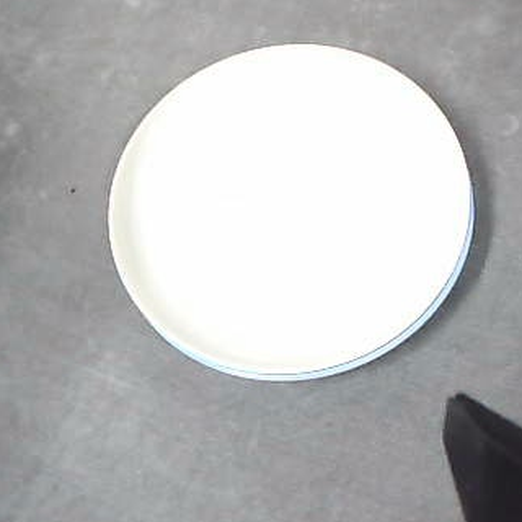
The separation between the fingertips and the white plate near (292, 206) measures thirteen inches.
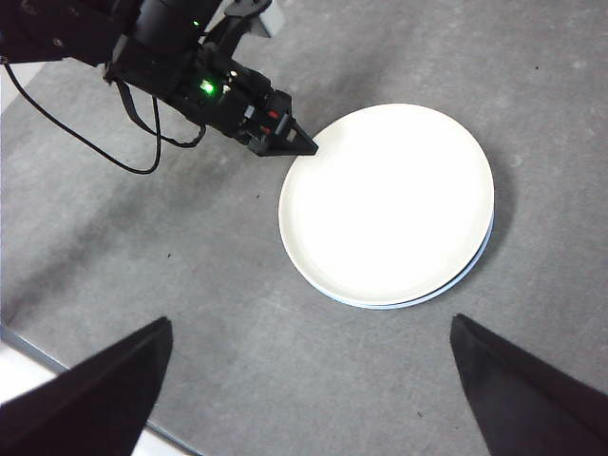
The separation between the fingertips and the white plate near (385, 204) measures thirteen inches.
